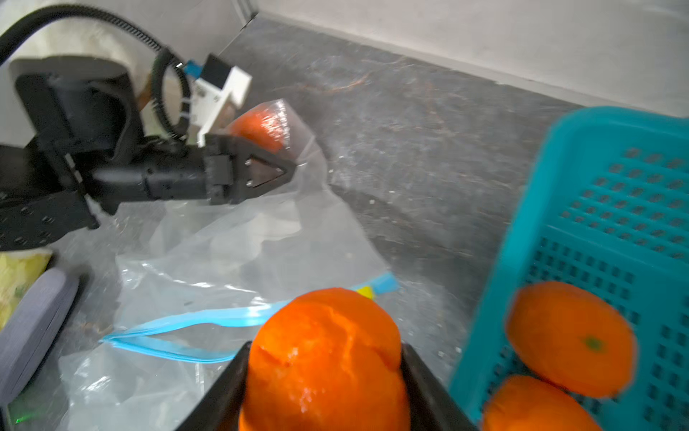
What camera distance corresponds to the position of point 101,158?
0.678 feet

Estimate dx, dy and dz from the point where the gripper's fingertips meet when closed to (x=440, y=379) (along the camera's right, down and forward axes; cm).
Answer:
(9.5, 8.6, 12.0)

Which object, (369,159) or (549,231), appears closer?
(549,231)

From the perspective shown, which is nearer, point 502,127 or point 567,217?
point 567,217

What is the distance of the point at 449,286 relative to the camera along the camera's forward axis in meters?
0.242

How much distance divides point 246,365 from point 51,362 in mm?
427

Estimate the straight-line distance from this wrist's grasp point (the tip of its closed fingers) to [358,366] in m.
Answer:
0.025

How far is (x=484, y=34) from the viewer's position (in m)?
0.325

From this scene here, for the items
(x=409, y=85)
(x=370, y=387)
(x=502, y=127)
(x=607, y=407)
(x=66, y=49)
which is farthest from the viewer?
(x=409, y=85)

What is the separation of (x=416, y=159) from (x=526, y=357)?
0.690 ft

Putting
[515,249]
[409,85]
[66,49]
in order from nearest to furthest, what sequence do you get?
[515,249], [66,49], [409,85]

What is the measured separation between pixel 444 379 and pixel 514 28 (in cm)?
38.3

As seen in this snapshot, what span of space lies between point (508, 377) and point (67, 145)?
388 millimetres

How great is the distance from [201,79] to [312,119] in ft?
0.544

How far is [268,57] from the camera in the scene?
460mm

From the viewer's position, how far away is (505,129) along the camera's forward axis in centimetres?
29.2

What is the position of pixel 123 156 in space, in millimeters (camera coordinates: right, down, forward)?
(-174, -46, 200)

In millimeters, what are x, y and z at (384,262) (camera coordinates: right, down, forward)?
(57, 48, 265)

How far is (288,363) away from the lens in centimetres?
7.3

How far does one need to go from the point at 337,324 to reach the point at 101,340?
38.8 centimetres

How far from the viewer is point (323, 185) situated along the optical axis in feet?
1.049

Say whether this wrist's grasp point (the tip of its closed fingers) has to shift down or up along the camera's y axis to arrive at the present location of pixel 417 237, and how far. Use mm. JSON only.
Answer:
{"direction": "up", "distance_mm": 28}

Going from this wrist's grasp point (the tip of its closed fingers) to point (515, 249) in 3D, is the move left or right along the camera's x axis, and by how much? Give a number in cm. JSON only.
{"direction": "right", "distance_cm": 11.3}

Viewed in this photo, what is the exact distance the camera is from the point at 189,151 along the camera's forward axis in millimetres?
232

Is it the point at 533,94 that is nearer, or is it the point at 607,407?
the point at 607,407

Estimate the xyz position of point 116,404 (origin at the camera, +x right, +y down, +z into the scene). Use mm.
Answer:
(-242, 197, 270)

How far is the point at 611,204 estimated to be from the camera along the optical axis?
7.79 inches
